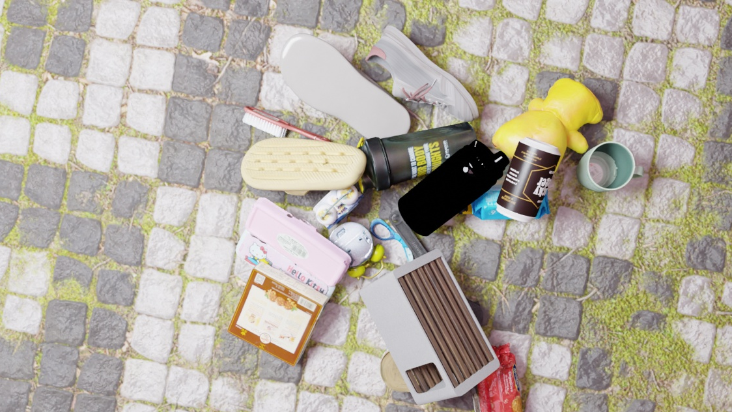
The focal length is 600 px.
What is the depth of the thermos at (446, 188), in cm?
103.8
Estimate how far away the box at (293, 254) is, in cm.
108.0
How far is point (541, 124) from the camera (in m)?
1.010
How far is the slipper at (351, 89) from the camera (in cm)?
109.7
